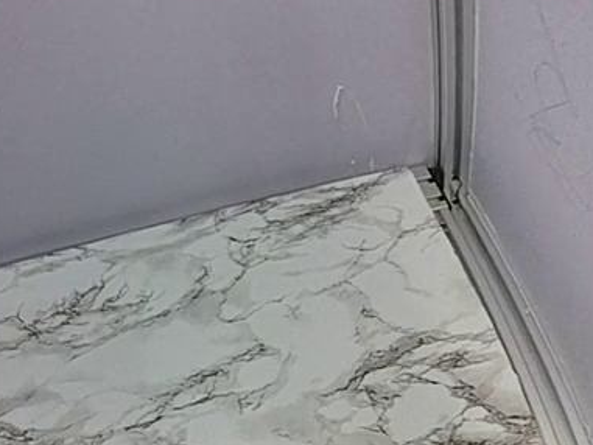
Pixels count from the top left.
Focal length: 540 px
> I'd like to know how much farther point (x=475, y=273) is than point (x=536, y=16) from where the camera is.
About 107 mm
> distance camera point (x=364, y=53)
About 474 mm
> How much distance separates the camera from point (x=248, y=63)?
About 459 mm
